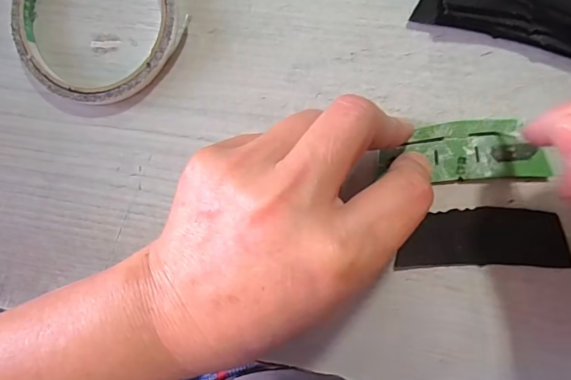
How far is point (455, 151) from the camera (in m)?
0.194
